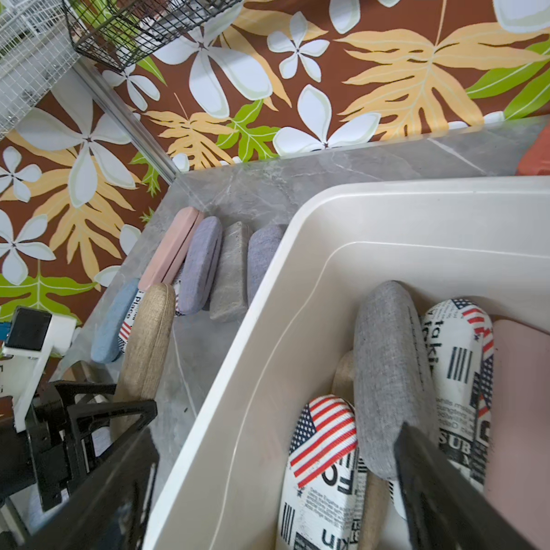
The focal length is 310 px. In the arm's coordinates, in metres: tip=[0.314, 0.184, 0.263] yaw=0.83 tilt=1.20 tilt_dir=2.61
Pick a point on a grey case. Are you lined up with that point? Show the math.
Grey case: pixel (388, 371)
Spot straight below the gripper: (400, 511)
Gap right in the picture ~ 0.027 m, after correcting for the viewing angle (in raw pixels, the point is left of the landing spot)
Gap up in the picture ~ 0.072 m
Picture right, in the arm's axes = (cos(yaw), sin(yaw)) = (cos(0.83), sin(0.83)) = (0.675, 0.738)
Picture up, in the arm's axes = (-sin(yaw), cos(yaw)) = (-0.738, 0.675)
Move = gap right * picture right + gap up * picture up = 0.027 * (0.675, 0.738) + 0.072 * (-0.738, 0.675) = (-0.035, 0.069) m
Target = tip + move = (0.314, 0.184) + (-0.035, 0.069) = (0.279, 0.253) m
Length of the move = sqrt((-0.035)**2 + 0.069**2) = 0.077 m
Lined up (within 0.02 m)? 0.077 >= 0.02, so no
